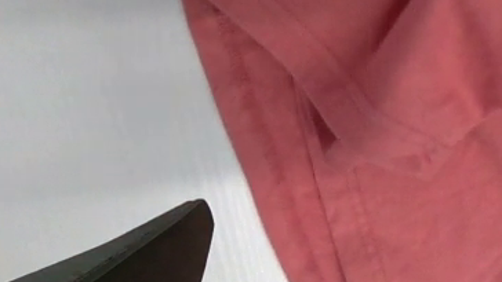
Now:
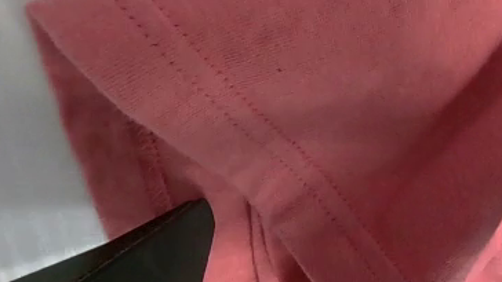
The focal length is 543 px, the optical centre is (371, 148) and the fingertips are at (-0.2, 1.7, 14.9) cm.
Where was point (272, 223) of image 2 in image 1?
[301, 84]
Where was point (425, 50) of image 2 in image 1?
out of view
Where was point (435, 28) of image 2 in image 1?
out of view
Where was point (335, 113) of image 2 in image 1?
[326, 4]
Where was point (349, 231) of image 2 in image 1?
[341, 81]
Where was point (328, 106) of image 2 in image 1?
out of view
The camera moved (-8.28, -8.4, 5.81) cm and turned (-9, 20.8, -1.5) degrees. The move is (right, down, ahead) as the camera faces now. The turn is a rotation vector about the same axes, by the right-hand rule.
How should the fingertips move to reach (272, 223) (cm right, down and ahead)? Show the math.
In image 1: (301, 84)
Lens distortion: small
Corrected for the turn = (301, 84) rotated by (9, -20.8, 1.5) degrees = (77, -25)
Shift in y = -25 - 223 = -248 px
Pixels from centre = -25 - 148 = -173 px
Depth = (focal length * move down - pixels from centre * move ahead) / shift = (543 * (-8.4) - (-173) * 5.81) / (-248) = (-4561.2 - (-1005.13)) / (-248) = -3556.07 / (-248) = 14.3 cm
Right of the camera = (x - centre x) * depth / focal length = (272 - 371) * 14.3 / 543 = -2.6 cm
Down from the camera = (y - centre y) * depth / focal length = (223 - 148) * 14.3 / 543 = 2.0 cm
Offset = (right, down, depth) - fingertips = (-2.6, 2.0, 14.3) - (-0.2, 1.7, 14.9) = (-2.4, 0.3, -0.6) cm
Would the fingertips close on that exact spot? maybe
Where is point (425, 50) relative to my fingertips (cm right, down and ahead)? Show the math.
In image 1: out of view, so can't triangulate
Estimated depth: about 13.6 cm
Right of the camera = (x - centre x) * depth / focal length = (425 - 371) * 13.6 / 543 = 1.4 cm
Down from the camera = (y - centre y) * depth / focal length = (50 - 148) * 13.6 / 543 = -2.5 cm
Offset = (right, down, depth) - fingertips = (1.4, -2.5, 13.6) - (-0.2, 1.7, 14.9) = (1.6, -4.2, -1.3) cm
Would the fingertips close on that exact spot? no
